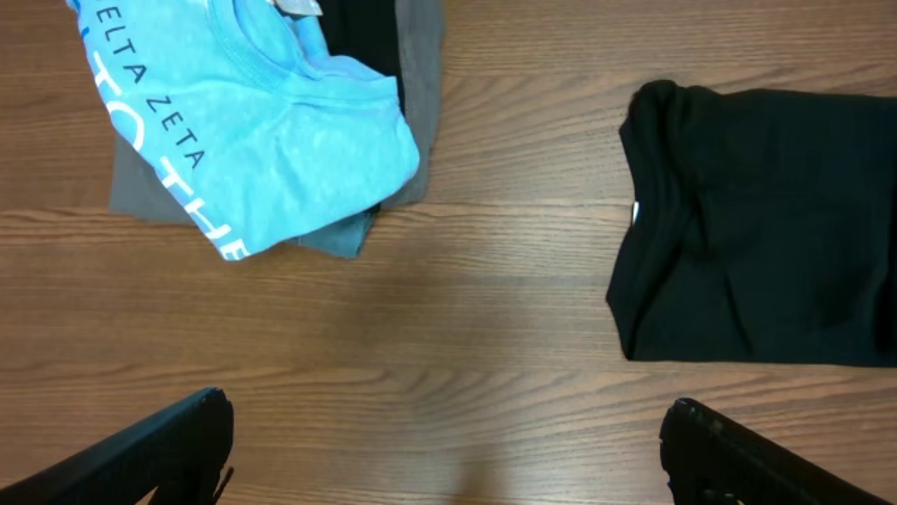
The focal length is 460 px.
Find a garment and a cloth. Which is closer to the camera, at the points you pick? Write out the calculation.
Garment: at (751, 281), depth: about 40.8 cm
Cloth: at (272, 118), depth: about 32.5 cm
Depths: 32.5 < 40.8
Closer: cloth
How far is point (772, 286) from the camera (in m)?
0.41
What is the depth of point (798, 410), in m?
0.41
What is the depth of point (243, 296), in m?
0.46
